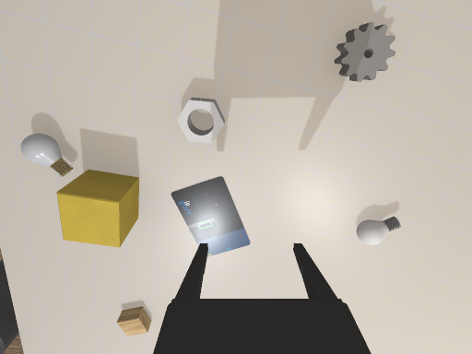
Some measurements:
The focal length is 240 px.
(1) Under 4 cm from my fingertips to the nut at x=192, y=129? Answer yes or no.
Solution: No
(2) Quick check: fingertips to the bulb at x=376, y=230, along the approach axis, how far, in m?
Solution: 0.048 m
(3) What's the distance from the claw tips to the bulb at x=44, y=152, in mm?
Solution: 179 mm
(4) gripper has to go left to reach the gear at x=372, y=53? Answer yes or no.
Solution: No
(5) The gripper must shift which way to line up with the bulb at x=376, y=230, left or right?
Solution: Right
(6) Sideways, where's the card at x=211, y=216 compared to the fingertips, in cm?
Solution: 3.6 cm to the left
